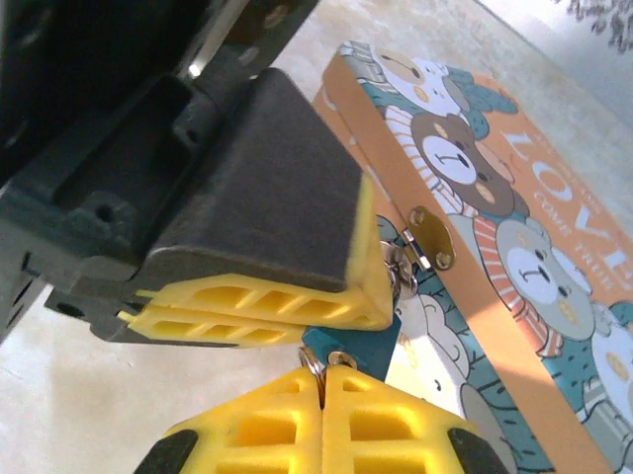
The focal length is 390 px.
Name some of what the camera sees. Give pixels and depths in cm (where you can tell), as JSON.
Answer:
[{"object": "ring", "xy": [312, 363]}, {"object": "teal padlock", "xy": [357, 347], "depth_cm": 10.3}, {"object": "box", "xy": [514, 197], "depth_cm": 15.2}]

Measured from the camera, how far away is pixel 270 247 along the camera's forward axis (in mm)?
66

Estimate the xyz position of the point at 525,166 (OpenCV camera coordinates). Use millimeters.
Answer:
(94, -34, 174)

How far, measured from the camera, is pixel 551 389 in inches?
4.10

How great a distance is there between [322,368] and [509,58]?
1.467 ft

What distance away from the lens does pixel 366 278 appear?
8.2cm

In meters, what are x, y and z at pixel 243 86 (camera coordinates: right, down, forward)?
(-0.017, -0.036, 0.089)

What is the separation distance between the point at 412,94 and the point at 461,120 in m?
0.03

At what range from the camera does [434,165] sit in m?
0.14

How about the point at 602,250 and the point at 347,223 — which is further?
the point at 602,250

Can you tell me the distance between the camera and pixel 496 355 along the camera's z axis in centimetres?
11.4

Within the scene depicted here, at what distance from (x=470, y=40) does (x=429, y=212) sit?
0.37 m

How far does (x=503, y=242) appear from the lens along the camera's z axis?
130mm

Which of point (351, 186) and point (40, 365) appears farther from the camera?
point (40, 365)

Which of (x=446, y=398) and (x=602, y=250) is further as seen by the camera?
(x=602, y=250)

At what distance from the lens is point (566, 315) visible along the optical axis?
0.12 meters

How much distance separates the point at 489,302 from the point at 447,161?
0.06 meters

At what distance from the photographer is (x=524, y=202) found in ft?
0.50
